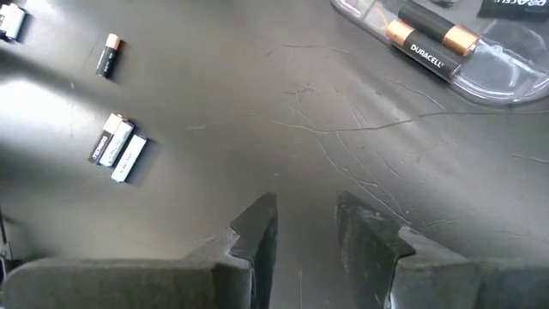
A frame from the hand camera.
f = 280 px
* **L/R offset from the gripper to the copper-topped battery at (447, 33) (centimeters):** right by 8.1
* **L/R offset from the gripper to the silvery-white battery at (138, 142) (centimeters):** left by 12.4
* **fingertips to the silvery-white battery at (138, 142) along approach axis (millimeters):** 125
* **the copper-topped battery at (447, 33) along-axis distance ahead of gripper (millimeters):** 66
